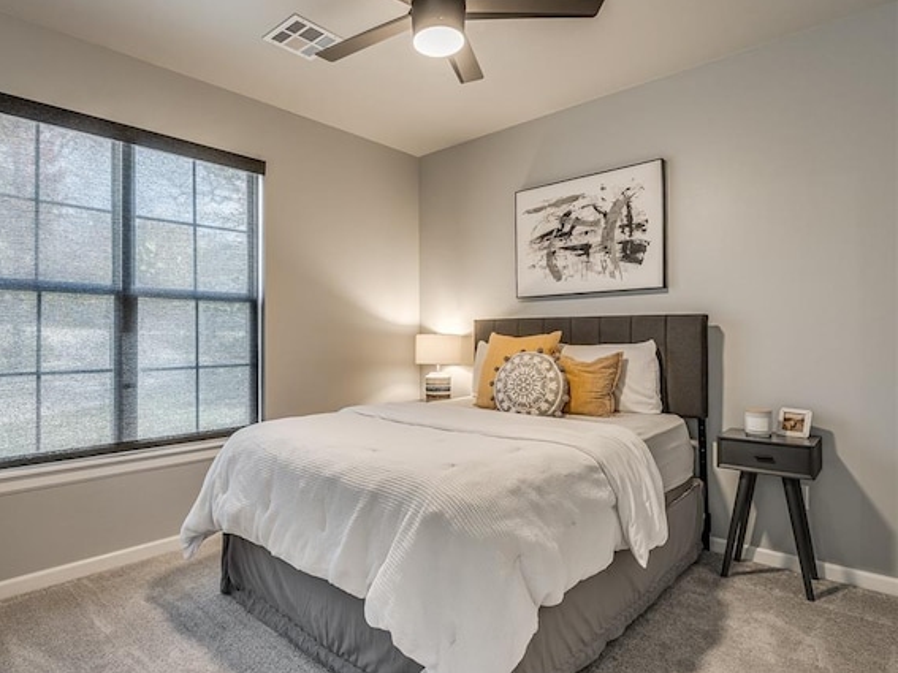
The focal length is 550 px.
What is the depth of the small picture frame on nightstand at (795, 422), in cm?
269.5
